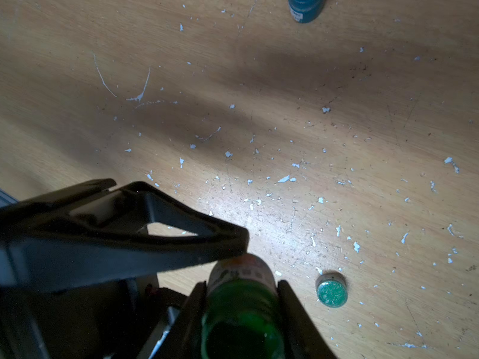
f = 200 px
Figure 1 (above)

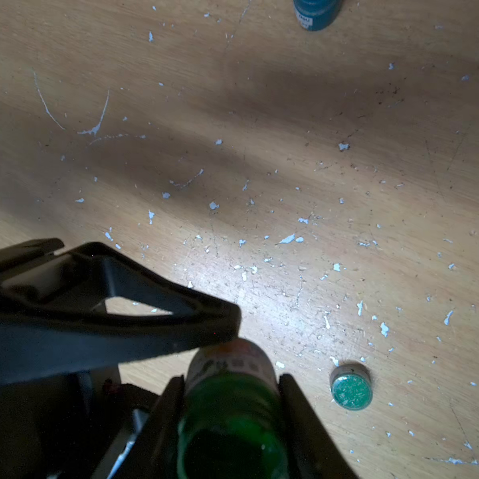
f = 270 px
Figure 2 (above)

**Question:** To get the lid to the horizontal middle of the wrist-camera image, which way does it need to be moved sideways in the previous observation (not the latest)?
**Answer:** Left.

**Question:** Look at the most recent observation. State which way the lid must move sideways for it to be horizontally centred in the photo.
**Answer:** Left.

